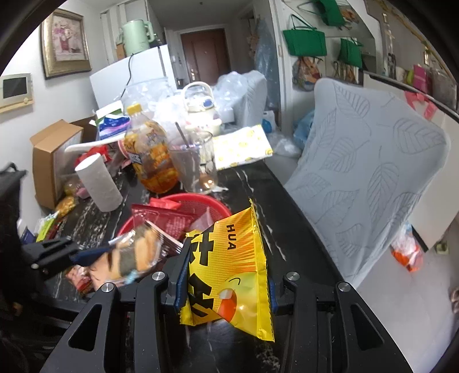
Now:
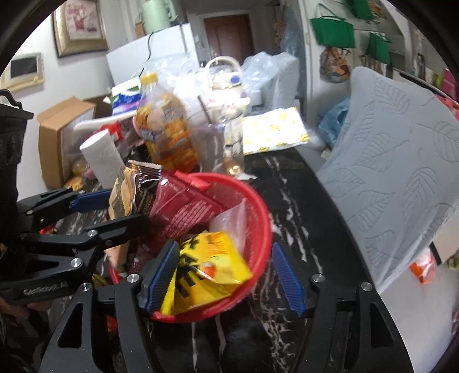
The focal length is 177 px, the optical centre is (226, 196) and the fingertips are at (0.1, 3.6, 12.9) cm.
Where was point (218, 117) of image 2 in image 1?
[193, 139]
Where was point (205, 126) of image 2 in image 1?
[183, 149]
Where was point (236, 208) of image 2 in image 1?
[204, 217]
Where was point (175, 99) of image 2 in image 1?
[157, 126]
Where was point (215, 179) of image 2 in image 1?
[186, 198]
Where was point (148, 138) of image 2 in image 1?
[135, 160]
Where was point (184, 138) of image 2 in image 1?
[166, 160]
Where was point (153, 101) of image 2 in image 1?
[139, 129]
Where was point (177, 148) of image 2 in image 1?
[160, 168]
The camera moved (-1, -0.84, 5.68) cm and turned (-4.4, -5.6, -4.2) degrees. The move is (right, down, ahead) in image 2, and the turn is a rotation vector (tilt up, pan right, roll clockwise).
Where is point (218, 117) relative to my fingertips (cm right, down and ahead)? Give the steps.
Same point in image 1: (193, 139)
Lens distortion: small
With the camera's turn undone = (193, 139) rotated by (4.4, 5.6, 4.2) degrees = (215, 123)
Parallax in y = 123 - 117 = 6 px, too small to triangulate
Estimated depth ≈ 28.0 cm
Right of the camera ≈ -1.3 cm
Down from the camera ≈ -13.4 cm
From the fingertips = (right, down, depth) - fingertips = (-1.3, -13.4, 28.0) - (0.1, 3.6, 12.9) = (-1.4, -17.0, 15.1) cm
Between the fingers? no
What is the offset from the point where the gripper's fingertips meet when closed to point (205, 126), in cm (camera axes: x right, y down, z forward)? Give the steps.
Same point in image 1: (183, 149)
Lens distortion: small
With the camera's turn undone = (183, 149) rotated by (4.4, 5.6, 4.2) degrees = (204, 133)
Parallax in y = 133 - 126 = 7 px, too small to triangulate
Estimated depth ≈ 22.2 cm
Right of the camera ≈ -2.7 cm
Down from the camera ≈ -9.2 cm
From the fingertips = (right, down, depth) - fingertips = (-2.7, -9.2, 22.2) - (0.1, 3.6, 12.9) = (-2.8, -12.8, 9.3) cm
Between the fingers? no
